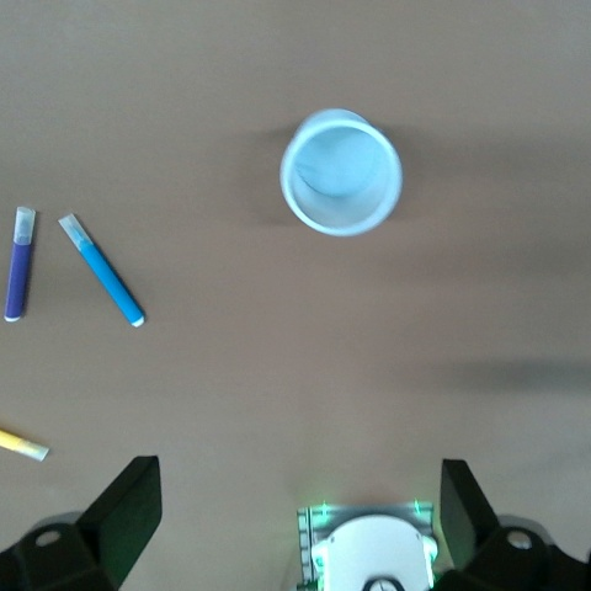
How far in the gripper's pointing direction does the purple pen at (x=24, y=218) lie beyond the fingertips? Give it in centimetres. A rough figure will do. approximately 32 centimetres
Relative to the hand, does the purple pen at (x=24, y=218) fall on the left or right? left
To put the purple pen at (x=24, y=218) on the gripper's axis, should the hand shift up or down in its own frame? up
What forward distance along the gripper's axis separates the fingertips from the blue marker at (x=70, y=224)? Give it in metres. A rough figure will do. approximately 0.32 metres
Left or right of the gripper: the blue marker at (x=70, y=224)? left
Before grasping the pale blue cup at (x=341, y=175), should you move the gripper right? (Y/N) Y
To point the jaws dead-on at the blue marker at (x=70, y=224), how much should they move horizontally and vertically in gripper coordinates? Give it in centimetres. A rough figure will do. left 25 centimetres and up 10 centimetres
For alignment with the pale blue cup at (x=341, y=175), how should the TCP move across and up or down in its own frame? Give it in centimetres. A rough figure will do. right 2 centimetres and up 14 centimetres
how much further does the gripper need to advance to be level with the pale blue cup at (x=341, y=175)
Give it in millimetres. approximately 311 millimetres
